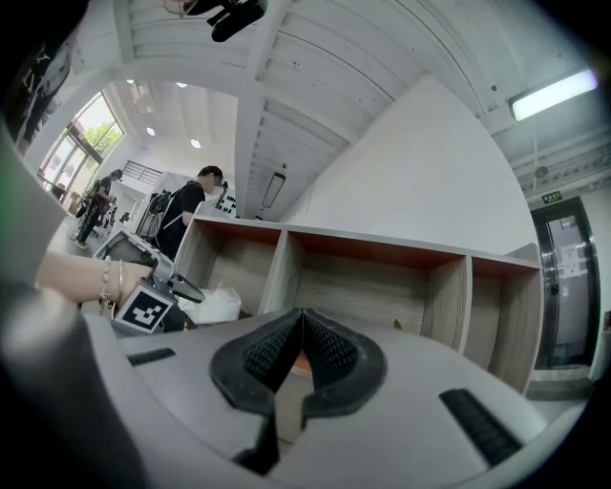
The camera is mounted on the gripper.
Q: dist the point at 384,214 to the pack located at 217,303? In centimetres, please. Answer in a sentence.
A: In the real scene, the point at 384,214 and the pack located at 217,303 are separated by 82.8 cm, point to point.
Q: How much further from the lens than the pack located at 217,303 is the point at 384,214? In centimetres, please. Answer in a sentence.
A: Along the depth axis, the point at 384,214 lies beyond the pack located at 217,303 by 50.3 cm.
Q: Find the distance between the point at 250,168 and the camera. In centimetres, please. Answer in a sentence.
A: The distance from the camera to the point at 250,168 is 229.7 cm.
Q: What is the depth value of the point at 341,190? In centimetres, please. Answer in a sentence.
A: Looking through the camera, the point at 341,190 is about 130.5 cm away.
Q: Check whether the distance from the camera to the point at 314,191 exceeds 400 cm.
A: no
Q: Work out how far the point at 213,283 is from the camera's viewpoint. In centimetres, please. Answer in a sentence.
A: The estimated depth of the point at 213,283 from the camera is 40.8 cm.
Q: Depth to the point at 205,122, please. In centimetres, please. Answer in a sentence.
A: The point at 205,122 appears at a camera distance of 255.1 cm.
